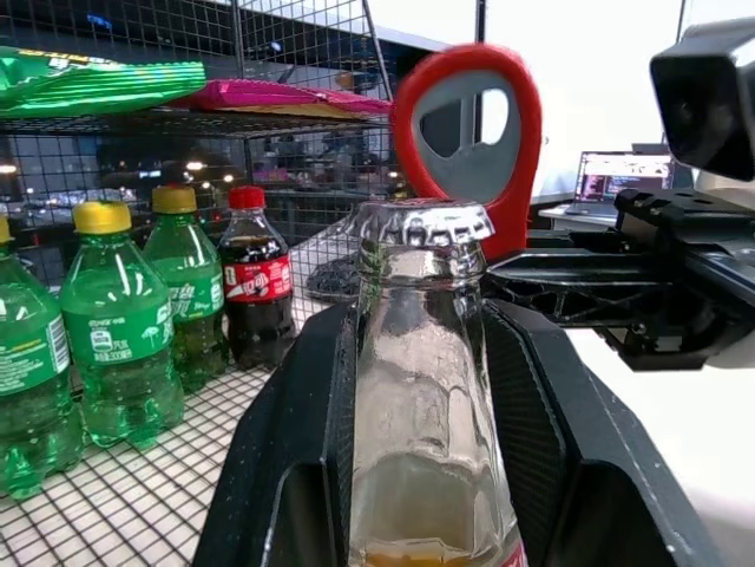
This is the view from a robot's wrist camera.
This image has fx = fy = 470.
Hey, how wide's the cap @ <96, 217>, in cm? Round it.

Edge to edge, the cap @ <96, 217> spans 2 cm.

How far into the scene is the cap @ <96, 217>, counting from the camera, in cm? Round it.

The distance between the lens and the cap @ <96, 217> is 27 cm.

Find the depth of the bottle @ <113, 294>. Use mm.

The z-distance from the camera to the bottle @ <113, 294> is 279 mm.

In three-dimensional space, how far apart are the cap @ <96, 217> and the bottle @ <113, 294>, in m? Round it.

As the crow flies, the cap @ <96, 217> to the bottle @ <113, 294> is 0.05 m.

